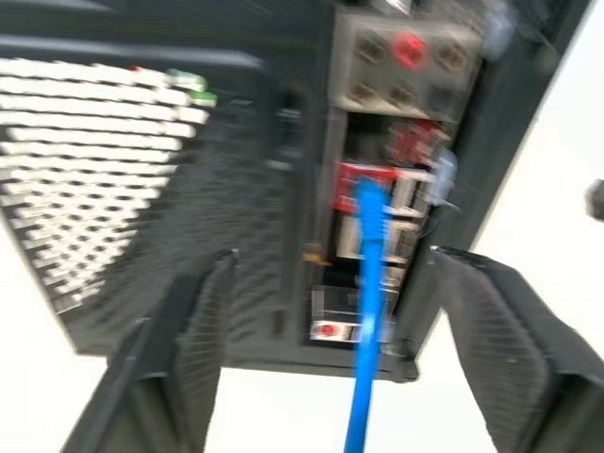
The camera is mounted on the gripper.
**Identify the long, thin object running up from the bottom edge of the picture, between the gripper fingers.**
It is a blue cable.

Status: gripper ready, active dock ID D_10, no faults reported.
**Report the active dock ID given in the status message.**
D_10

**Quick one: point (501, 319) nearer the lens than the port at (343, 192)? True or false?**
True.

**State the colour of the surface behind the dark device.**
The surface behind the device is white.

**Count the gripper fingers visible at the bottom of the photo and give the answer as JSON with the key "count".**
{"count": 2}

